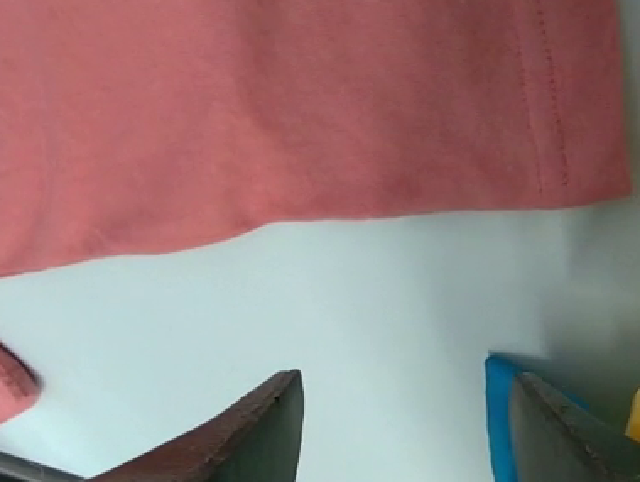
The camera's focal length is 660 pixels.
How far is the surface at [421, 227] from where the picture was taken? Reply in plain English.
7.3 inches, roughly.

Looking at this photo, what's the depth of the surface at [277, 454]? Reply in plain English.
That's 4.8 inches.

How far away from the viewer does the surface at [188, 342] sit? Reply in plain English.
11.9 inches.

